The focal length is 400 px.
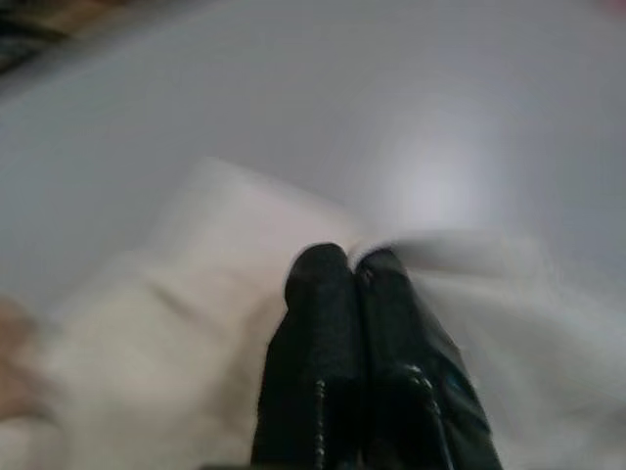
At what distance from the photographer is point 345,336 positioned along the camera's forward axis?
0.062m

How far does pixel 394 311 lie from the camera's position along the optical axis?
0.217 ft

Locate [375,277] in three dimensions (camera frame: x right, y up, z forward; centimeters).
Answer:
(1.2, -0.7, 7.6)

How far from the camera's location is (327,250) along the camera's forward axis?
9.0 centimetres

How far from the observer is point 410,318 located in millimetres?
65

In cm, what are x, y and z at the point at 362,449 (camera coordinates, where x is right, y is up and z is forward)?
(0.8, -3.3, 6.2)

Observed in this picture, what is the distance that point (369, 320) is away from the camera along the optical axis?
0.217ft

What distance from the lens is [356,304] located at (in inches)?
2.80

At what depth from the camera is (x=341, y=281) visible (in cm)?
7.4

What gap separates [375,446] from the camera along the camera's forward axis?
0.203 ft

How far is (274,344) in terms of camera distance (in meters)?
0.066
